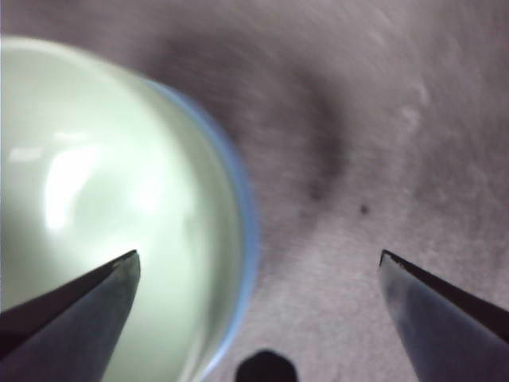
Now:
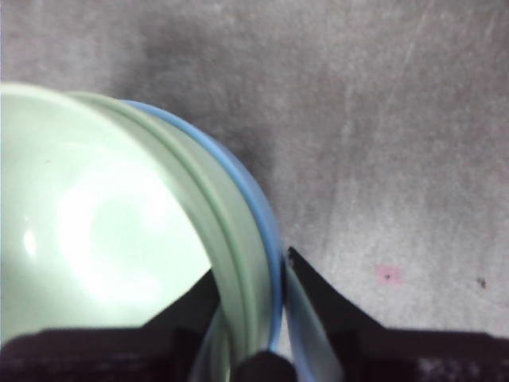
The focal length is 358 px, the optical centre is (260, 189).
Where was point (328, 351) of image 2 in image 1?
on the gripper
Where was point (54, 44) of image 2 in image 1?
out of view
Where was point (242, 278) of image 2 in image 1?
moved
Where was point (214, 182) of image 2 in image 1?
moved
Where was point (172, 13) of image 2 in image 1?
out of view
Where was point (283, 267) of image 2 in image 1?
on the gripper
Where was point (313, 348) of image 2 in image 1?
on the gripper
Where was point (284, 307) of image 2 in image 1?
on the gripper
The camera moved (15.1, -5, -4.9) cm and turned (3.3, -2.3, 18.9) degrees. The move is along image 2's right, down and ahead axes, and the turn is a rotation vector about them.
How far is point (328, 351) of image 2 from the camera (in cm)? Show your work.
Same point in image 1: it moves with the camera, so can't triangulate
Depth by eye ≈ 7.1 cm
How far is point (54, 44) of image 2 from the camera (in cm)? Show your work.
Same point in image 1: out of view, so can't triangulate
Depth by eye ≈ 20.8 cm
